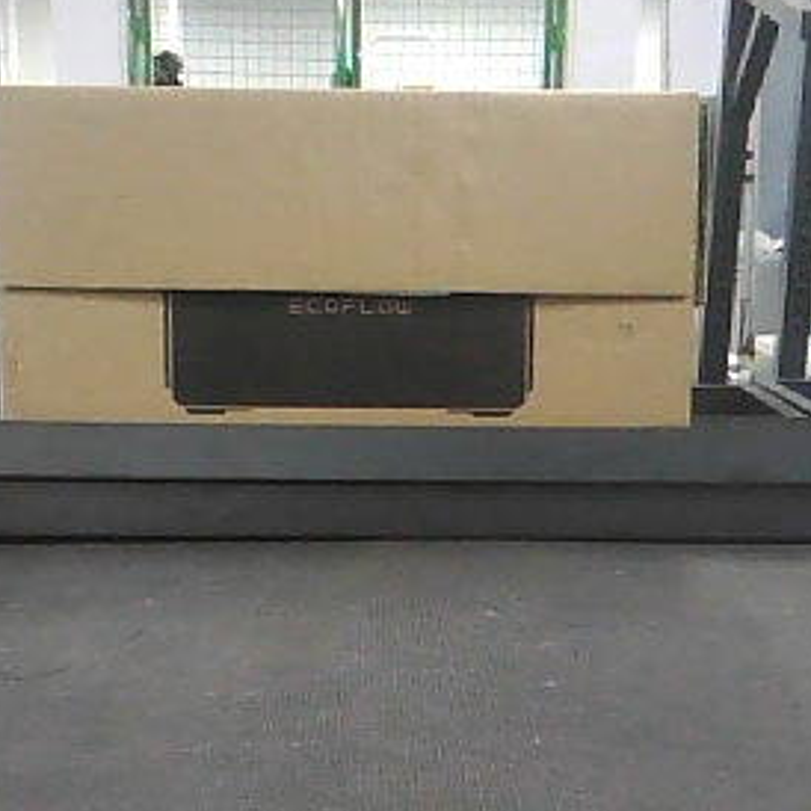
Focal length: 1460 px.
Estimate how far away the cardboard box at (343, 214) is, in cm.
92.3
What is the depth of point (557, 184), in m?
0.927
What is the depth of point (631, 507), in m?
0.951
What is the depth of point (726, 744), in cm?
62.7
